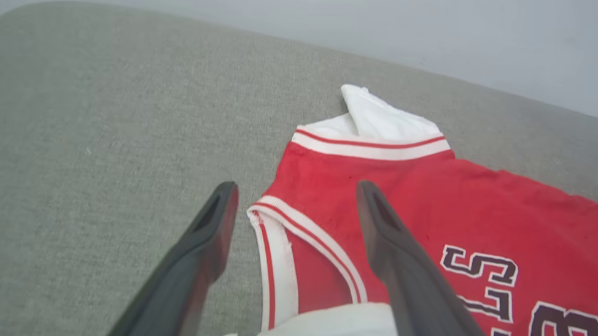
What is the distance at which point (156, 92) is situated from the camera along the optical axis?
294 mm

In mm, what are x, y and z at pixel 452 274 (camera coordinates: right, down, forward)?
(122, 84, 234)

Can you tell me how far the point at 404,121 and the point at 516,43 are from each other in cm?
48.4

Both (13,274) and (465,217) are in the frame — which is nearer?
(13,274)

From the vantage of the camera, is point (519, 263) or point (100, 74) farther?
point (100, 74)

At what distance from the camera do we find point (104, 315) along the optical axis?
0.176m

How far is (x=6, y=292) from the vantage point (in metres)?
0.173

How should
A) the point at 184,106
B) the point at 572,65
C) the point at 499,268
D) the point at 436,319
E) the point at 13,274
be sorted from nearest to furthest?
the point at 436,319 → the point at 13,274 → the point at 499,268 → the point at 184,106 → the point at 572,65

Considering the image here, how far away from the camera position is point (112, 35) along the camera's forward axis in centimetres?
34.8

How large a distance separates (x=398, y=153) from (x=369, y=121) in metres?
0.043

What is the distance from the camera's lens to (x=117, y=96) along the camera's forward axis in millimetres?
282

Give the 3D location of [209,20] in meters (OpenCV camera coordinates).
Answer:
(-0.169, -0.278, 0.569)

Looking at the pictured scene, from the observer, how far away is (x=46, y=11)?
36.4 centimetres

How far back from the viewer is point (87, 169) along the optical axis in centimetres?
22.9

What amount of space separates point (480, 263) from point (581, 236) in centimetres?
13.9

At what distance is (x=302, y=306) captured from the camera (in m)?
0.202

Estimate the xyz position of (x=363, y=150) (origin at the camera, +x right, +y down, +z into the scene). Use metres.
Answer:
(0.059, -0.016, 0.275)

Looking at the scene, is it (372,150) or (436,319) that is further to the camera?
(372,150)

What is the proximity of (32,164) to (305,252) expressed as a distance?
213 millimetres

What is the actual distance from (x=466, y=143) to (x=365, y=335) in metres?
0.258

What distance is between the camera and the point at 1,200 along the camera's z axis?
204 mm

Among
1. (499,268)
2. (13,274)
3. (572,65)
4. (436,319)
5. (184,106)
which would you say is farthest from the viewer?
(572,65)

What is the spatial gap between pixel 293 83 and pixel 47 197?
0.816ft
